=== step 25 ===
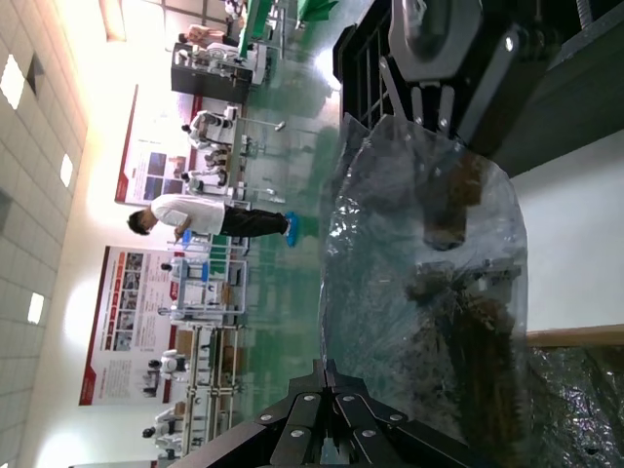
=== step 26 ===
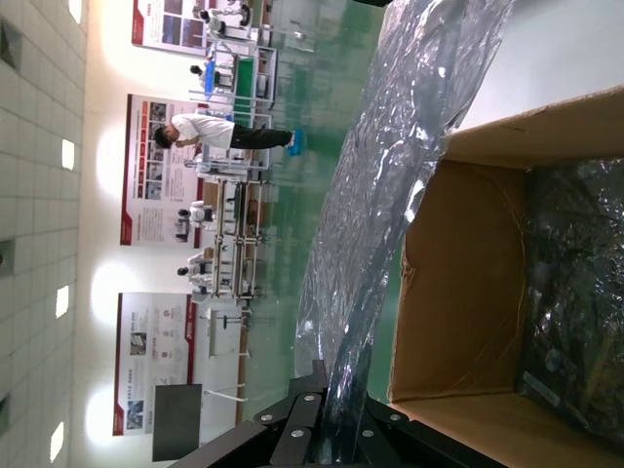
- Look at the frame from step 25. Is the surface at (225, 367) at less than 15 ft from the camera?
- no
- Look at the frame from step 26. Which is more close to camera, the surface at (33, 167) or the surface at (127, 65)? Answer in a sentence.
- Out of the surface at (33, 167) and the surface at (127, 65), closest to the camera is the surface at (33, 167).
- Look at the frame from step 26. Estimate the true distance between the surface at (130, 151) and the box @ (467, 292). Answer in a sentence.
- The distance separating the surface at (130, 151) and the box @ (467, 292) is roughly 21.3 ft.
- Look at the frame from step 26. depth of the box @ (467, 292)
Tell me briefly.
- The box @ (467, 292) appears at a camera distance of 1.2 ft.
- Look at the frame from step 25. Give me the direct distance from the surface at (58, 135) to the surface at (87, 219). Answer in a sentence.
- A straight line from the surface at (58, 135) to the surface at (87, 219) would be 4.5 ft long.
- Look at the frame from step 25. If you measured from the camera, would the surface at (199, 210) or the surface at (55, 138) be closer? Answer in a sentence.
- Of the surface at (199, 210) and the surface at (55, 138), nearest the camera position is the surface at (199, 210).
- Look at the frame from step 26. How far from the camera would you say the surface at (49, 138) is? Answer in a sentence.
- The image puts the surface at (49, 138) at a depth of 16.5 ft.
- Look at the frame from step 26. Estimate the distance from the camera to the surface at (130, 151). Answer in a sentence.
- The distance between the camera and the surface at (130, 151) comes out to 19.6 ft.
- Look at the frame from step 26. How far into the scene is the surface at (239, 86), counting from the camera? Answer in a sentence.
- The range from the camera to the surface at (239, 86) is 18.3 ft.
